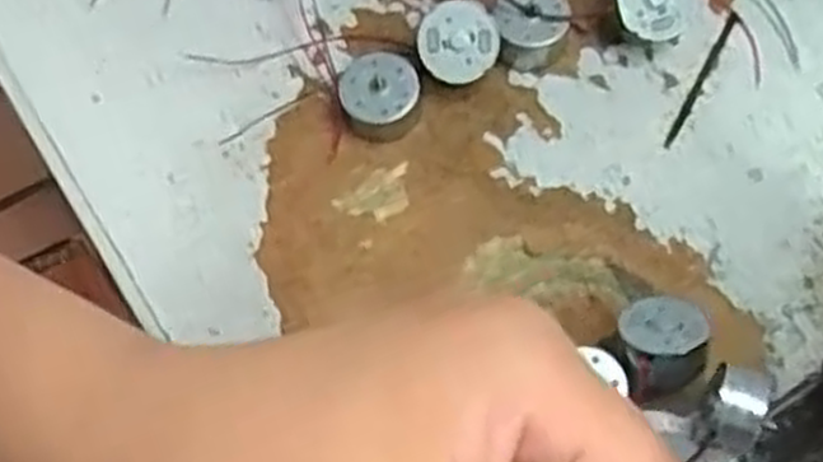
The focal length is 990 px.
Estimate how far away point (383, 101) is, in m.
0.293
